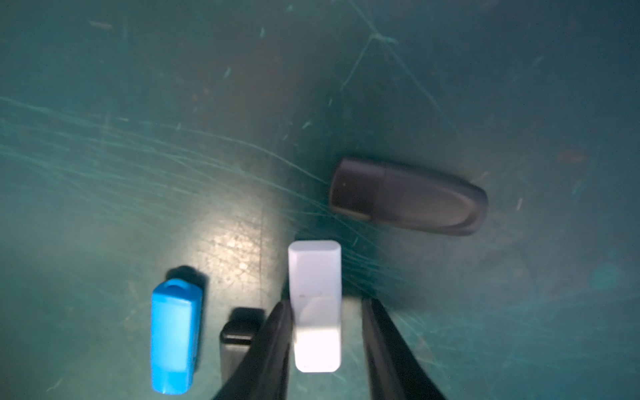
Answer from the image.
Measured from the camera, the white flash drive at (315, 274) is 8.4cm away.
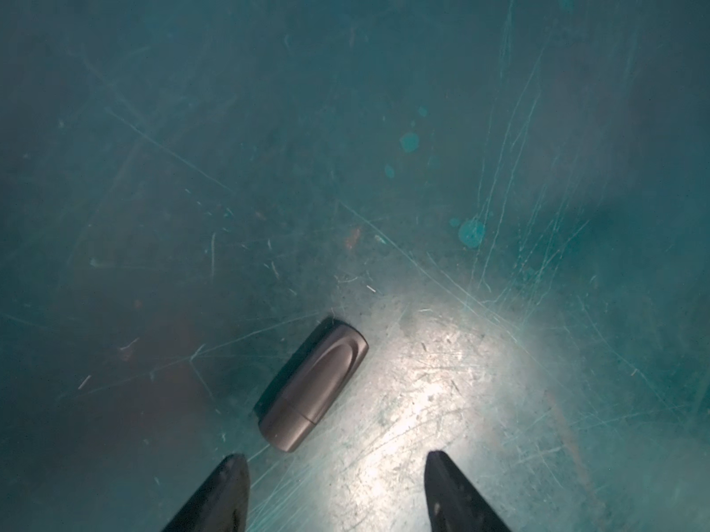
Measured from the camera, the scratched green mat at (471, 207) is 13.7cm away.
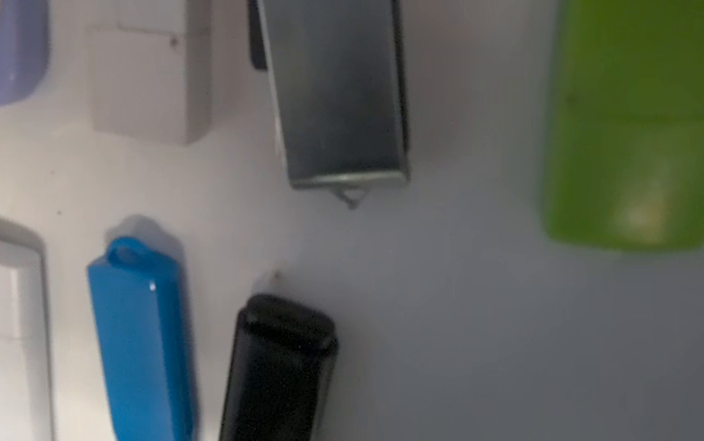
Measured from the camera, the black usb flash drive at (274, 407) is 9.2cm away.
